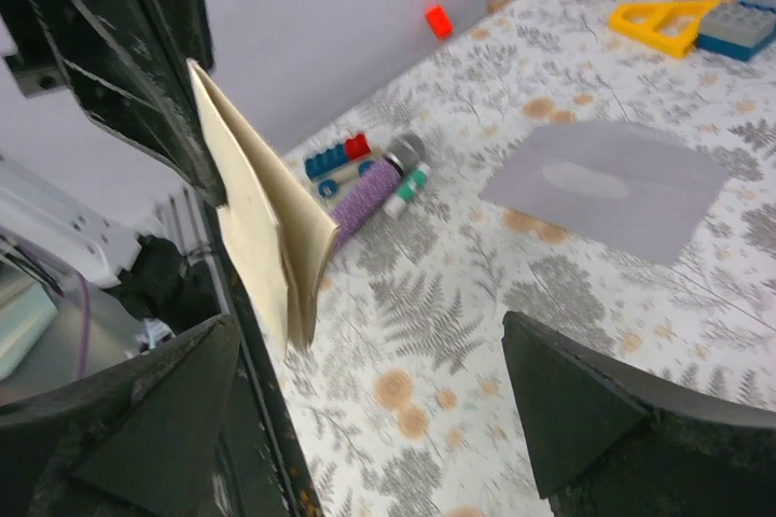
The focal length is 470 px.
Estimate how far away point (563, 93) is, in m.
0.61
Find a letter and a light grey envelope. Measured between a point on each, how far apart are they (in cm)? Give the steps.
Letter: pixel (266, 226), depth ≈ 13.2 cm
Light grey envelope: pixel (611, 182), depth ≈ 50.8 cm
Gap in the image plane ≈ 30.3 cm
Depth gap = 50.8 - 13.2 = 37.6 cm
Straight-line distance = √(gap in the image plane² + depth gap²) = √(30.3² + 37.6²) = 48.3 cm
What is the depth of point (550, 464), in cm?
11.0
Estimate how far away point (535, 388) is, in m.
0.12
